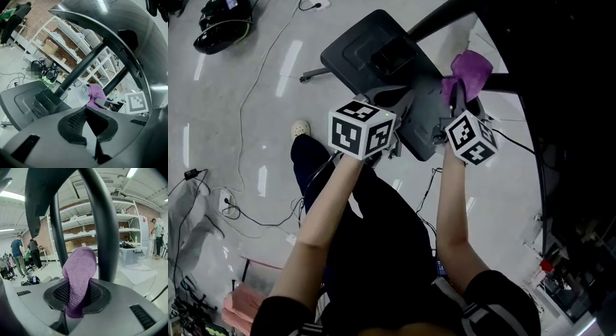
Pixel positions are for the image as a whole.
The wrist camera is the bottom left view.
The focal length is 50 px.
Is the separation between the purple cloth @ <79, 266> and the camera under 210 mm? Answer in JSON.
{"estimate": true}
How far does point <124, 271> lie from the point of view of this shot? Use millimeters. Answer in JSON.
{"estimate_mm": 566}
Distance of point <78, 286> from the lens? Use millimeters. Answer in JSON.
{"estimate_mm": 74}
Camera distance of point <44, 229>? Use millimeters. Answer in JSON.
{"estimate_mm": 2096}
Let me know the depth of point <62, 266>. Use millimeters. Answer in JSON.
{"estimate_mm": 235}
